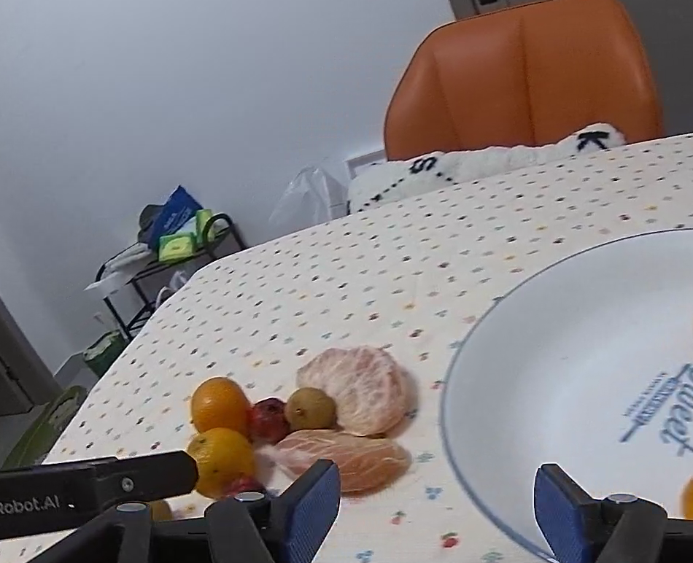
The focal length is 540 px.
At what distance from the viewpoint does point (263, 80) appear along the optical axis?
1.789 meters

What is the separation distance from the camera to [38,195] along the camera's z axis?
2240mm

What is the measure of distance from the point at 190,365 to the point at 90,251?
217.4 cm

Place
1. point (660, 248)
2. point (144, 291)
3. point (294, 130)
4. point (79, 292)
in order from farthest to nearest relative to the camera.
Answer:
point (79, 292) > point (144, 291) > point (294, 130) > point (660, 248)

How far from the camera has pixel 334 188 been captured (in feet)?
5.730

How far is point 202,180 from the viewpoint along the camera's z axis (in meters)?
2.032

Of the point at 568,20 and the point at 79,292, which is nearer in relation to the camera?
the point at 568,20

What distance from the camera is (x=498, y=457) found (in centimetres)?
19.7

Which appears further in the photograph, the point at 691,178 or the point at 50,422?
the point at 50,422

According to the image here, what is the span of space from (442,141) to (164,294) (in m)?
1.405

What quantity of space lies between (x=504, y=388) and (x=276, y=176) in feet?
5.946

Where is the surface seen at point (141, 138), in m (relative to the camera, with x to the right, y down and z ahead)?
(-0.816, -0.571, 1.995)

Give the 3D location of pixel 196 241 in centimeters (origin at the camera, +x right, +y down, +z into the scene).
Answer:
(-54.8, -15.4, 193.5)

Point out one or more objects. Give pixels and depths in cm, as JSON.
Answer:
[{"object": "plate", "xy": [565, 335], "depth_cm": 25.3}]

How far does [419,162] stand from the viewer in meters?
0.848

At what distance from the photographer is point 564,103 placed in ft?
2.458

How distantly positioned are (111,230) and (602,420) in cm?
235.3

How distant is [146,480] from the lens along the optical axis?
0.630ft
